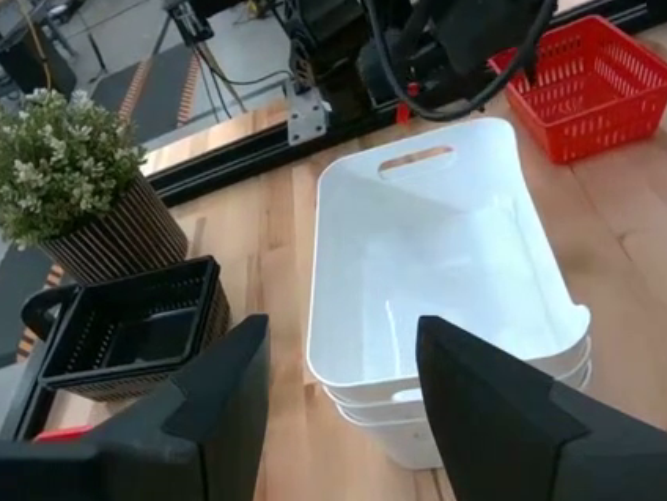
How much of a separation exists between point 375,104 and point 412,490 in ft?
1.46

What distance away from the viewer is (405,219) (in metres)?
0.43

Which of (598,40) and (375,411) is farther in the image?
(598,40)

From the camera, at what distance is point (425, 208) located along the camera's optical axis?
1.385ft

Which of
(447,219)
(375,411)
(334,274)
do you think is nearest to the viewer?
(375,411)

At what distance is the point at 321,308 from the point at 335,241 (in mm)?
78

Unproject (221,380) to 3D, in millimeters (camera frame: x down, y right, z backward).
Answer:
(19, -16, -73)

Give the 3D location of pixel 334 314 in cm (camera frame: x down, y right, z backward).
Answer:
(4.1, 0.0, -32.8)

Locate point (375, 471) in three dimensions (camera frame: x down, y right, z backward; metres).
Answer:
(0.150, 0.028, -0.348)

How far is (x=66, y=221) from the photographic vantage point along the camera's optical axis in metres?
0.47

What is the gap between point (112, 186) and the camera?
47.8 centimetres

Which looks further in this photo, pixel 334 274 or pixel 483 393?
pixel 334 274

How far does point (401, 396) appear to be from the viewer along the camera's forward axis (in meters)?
0.26

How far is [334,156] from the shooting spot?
2.045 ft

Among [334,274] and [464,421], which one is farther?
[334,274]

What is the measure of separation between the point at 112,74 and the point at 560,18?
388.6cm

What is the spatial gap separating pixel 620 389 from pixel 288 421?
23.0 cm

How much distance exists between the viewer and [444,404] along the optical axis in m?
0.09

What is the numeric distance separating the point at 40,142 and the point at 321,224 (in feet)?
0.91

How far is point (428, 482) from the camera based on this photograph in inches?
13.04

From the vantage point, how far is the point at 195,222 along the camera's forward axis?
0.63 meters

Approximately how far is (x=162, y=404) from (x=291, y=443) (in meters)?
0.34

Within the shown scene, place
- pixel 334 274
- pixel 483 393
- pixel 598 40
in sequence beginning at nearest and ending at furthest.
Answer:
pixel 483 393 < pixel 334 274 < pixel 598 40
